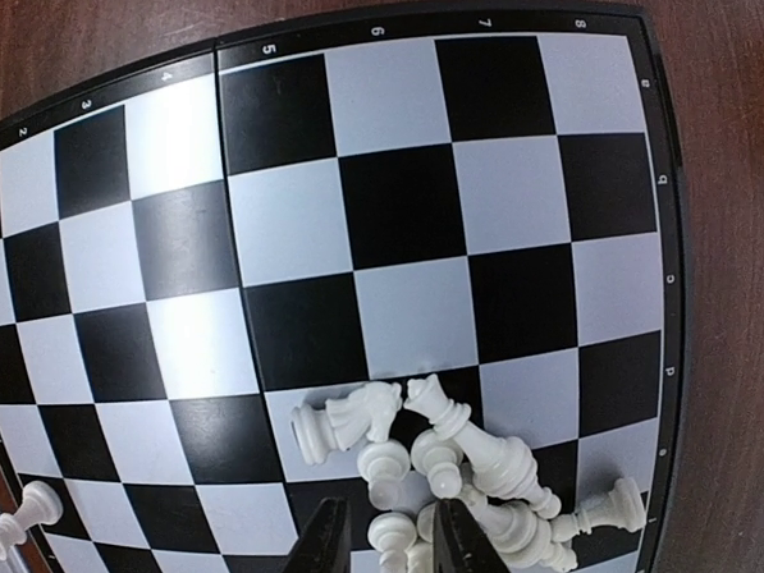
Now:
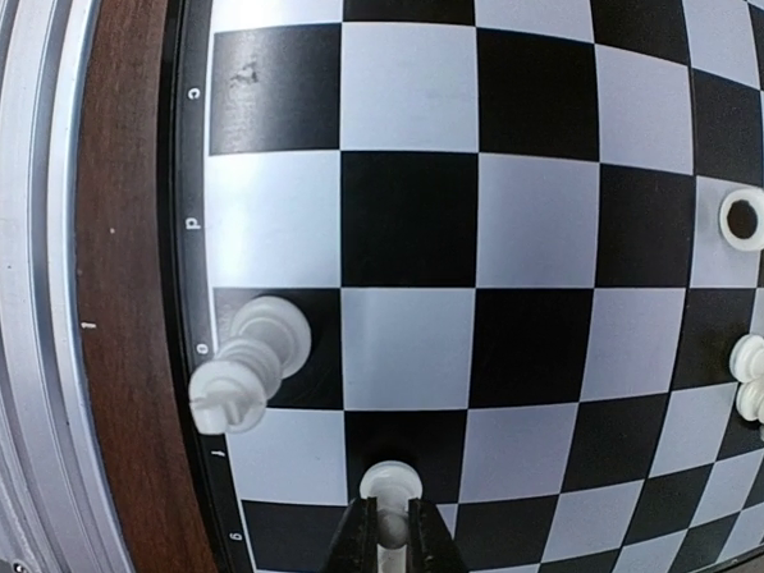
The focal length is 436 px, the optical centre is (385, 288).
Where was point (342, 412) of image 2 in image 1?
[92, 542]
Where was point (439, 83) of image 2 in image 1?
[65, 360]
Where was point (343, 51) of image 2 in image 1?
[21, 343]
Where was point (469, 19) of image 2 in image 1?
[68, 309]
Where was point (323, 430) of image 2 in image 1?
[89, 550]
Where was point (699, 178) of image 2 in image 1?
[268, 393]
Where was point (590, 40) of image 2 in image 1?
[143, 299]
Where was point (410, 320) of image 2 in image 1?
[99, 497]
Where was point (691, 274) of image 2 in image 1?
[284, 472]
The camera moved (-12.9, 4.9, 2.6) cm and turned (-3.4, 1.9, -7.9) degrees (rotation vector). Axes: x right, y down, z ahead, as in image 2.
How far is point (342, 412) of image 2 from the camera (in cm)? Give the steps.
Match in image 1: (92, 542)
Lens distortion: too large to triangulate
Depth by eye ≈ 10.6 cm
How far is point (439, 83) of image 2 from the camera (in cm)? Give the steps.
Match in image 1: (65, 360)
Lens distortion: too large to triangulate
Depth by eye ≈ 9.2 cm
